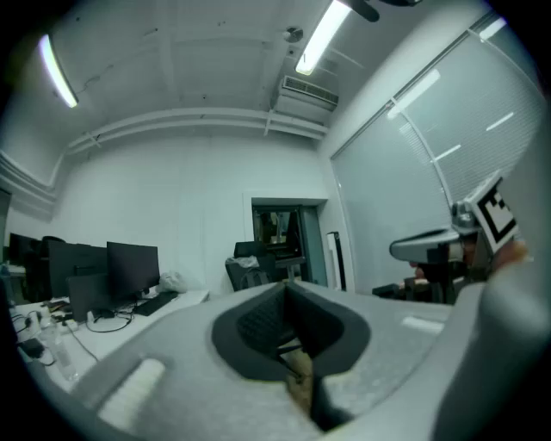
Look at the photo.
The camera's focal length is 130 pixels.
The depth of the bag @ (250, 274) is 1.07 m.
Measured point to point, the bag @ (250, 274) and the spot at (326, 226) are 1.37 m apart.
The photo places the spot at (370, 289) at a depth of 1.24 m.
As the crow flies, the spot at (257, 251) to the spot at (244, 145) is 1.47 m.
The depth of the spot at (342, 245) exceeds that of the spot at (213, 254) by 0.36 m.
